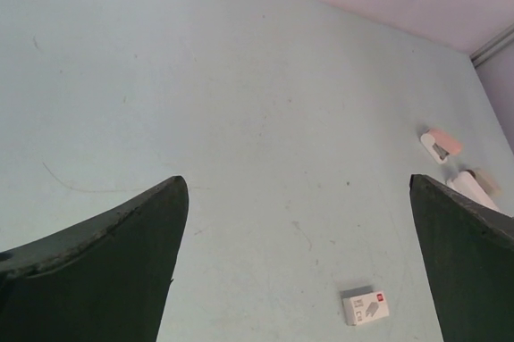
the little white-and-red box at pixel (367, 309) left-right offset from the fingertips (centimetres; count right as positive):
7.9
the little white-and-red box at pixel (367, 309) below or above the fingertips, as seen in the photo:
below
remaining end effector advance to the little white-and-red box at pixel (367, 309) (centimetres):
4.9
